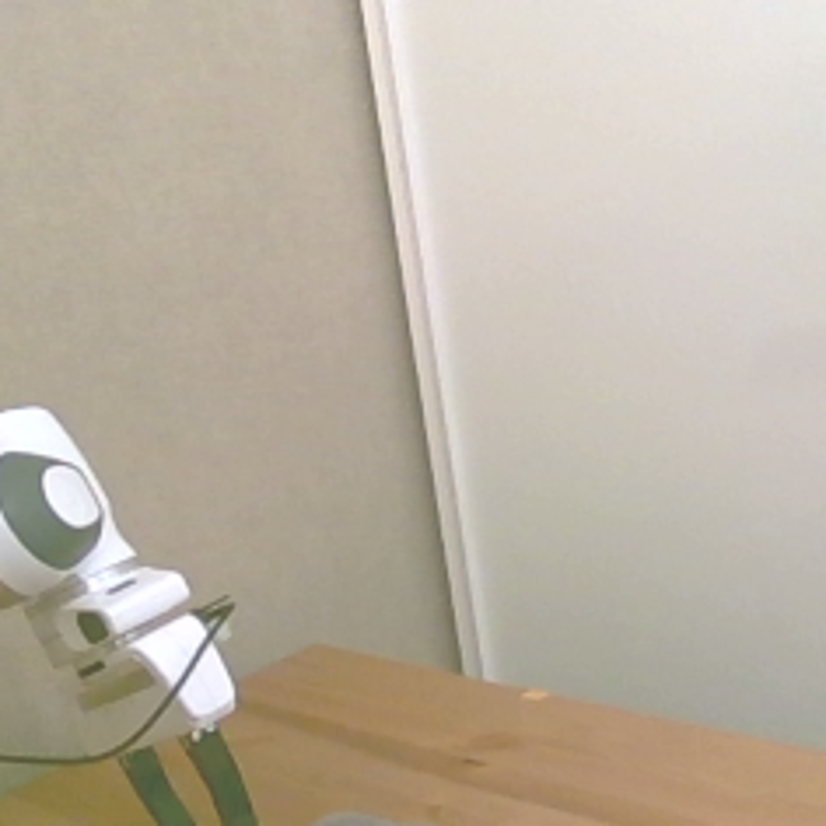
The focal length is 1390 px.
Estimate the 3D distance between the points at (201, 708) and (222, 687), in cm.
2.1
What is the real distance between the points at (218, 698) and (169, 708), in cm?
3.8
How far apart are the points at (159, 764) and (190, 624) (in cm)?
15.8
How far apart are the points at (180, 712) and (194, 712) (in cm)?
1.7
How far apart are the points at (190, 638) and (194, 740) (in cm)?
7.3
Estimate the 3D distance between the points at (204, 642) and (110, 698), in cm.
11.4
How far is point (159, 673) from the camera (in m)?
0.91
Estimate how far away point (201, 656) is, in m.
0.93
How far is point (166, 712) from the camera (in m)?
0.94
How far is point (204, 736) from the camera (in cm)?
94.9
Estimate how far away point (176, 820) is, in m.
1.03
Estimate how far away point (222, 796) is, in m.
0.96
